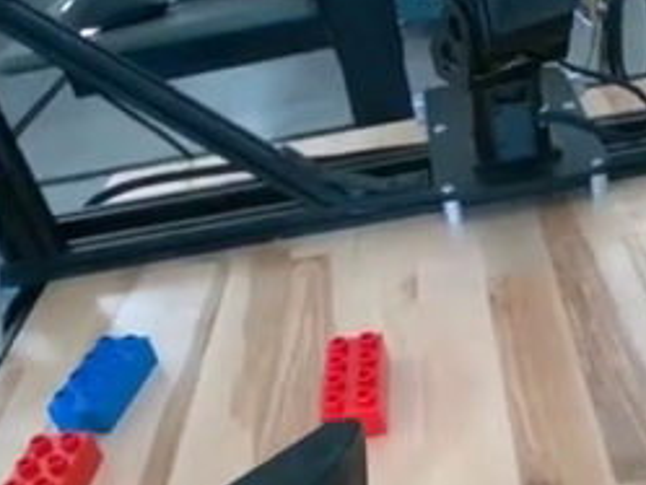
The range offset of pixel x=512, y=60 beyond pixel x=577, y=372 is 13 cm.
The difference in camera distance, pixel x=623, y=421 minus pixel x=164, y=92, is -21 cm.
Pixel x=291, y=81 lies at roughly 104 cm from the camera.
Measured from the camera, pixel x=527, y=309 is 49 cm away.
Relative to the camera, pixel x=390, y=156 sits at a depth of 68 cm.
